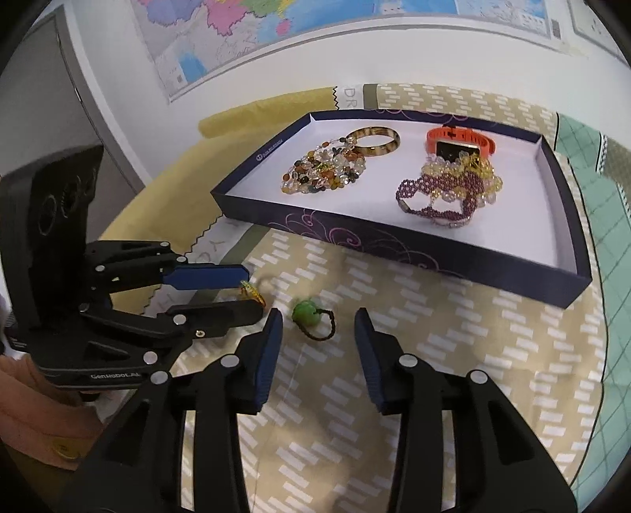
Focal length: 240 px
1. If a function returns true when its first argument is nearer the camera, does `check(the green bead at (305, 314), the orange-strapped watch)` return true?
yes
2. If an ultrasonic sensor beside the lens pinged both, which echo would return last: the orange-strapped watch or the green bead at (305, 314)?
the orange-strapped watch
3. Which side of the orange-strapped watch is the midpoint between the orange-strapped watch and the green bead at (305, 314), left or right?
left
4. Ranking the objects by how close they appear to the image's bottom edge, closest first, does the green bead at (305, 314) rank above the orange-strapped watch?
yes
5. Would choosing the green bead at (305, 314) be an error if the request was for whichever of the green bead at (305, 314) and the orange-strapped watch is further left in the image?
no
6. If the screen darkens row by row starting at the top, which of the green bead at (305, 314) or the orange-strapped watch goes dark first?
the orange-strapped watch
